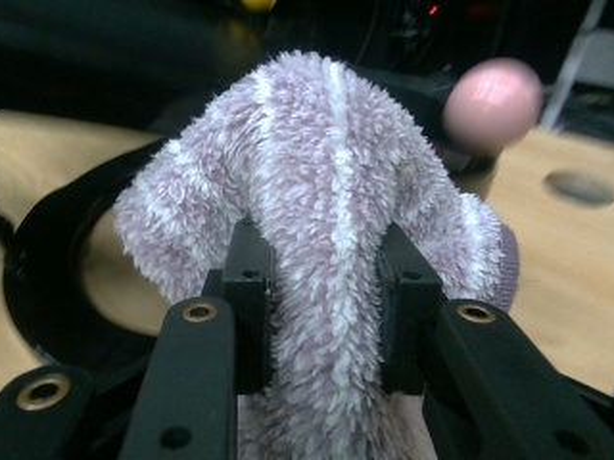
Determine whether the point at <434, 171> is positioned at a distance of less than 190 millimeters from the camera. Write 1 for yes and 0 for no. 1
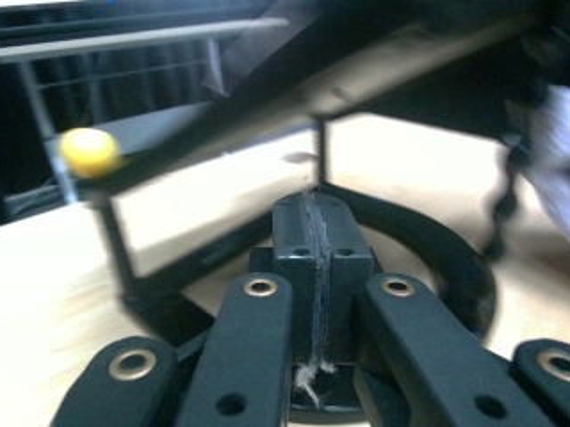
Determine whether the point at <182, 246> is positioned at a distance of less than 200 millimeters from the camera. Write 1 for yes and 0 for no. 0
